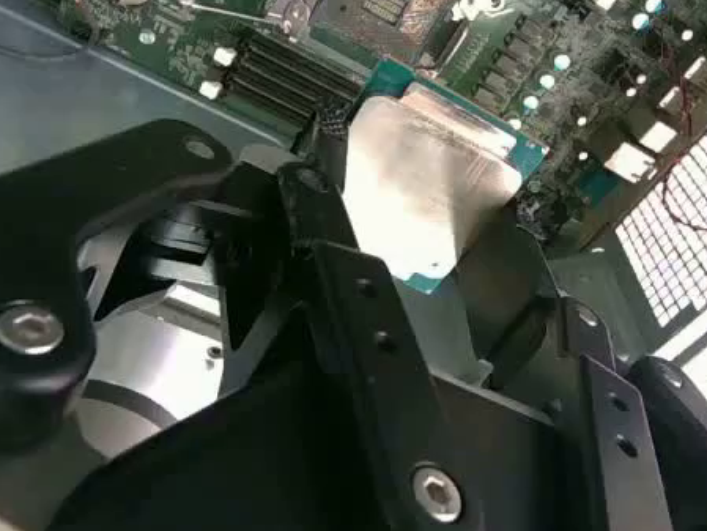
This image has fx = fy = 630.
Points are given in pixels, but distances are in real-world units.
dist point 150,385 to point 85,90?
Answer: Approximately 186 mm.
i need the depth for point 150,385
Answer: Approximately 395 mm.
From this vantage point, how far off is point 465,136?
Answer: Approximately 143 mm.
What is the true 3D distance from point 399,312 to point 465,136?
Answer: Approximately 70 mm.
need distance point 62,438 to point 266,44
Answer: Approximately 283 mm.
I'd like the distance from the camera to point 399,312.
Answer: Approximately 86 mm.
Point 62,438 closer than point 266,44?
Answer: Yep.
